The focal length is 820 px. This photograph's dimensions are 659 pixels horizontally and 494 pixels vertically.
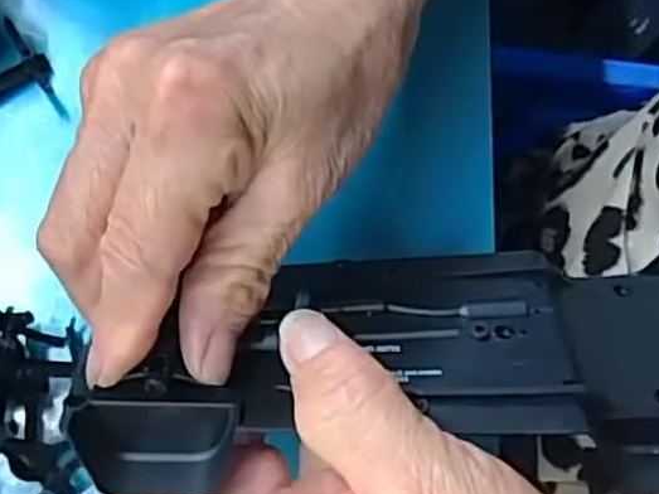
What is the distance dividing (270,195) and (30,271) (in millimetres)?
130

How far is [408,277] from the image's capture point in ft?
0.802

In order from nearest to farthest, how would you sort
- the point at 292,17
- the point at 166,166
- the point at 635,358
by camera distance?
the point at 166,166 < the point at 292,17 < the point at 635,358

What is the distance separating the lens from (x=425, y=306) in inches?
9.27

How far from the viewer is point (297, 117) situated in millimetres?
191

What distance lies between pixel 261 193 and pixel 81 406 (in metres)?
0.072

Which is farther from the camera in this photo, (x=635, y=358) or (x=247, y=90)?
(x=635, y=358)

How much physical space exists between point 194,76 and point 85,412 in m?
0.091

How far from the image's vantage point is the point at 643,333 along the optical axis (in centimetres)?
23.2

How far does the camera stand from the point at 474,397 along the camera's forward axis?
20.9 centimetres

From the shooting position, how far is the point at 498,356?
0.727 ft

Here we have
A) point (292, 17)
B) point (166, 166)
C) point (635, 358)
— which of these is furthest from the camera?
point (635, 358)

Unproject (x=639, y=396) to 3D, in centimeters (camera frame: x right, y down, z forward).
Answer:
(7.9, 3.8, 21.3)

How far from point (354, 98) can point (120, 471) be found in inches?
4.49

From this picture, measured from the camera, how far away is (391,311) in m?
0.235

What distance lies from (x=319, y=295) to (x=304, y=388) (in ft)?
0.164

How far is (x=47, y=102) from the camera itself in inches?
12.23

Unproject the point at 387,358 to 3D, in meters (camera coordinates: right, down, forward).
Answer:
(0.015, 0.030, 0.222)

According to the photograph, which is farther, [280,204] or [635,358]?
[635,358]

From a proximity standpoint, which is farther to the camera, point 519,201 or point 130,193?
point 519,201

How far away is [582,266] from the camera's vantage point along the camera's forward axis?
0.331m

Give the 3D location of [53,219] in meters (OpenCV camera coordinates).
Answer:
(-0.065, -0.006, 0.191)

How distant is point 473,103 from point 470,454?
0.153 meters
